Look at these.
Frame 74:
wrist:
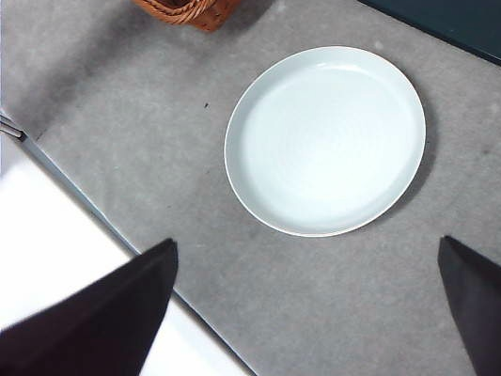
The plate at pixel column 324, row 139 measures 19 cm across.
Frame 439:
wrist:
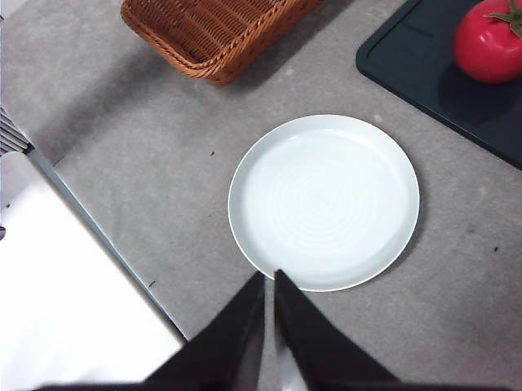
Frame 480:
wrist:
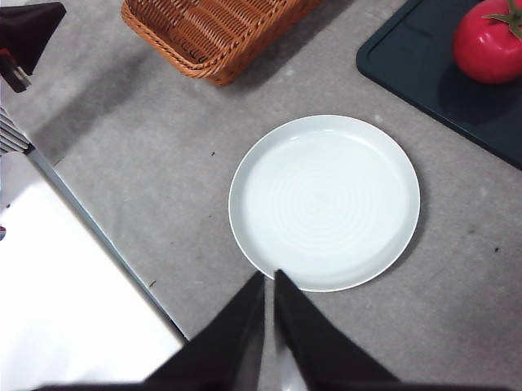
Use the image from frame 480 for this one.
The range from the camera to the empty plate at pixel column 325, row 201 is 37 cm.
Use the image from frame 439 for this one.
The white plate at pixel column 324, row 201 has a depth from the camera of 37 cm.
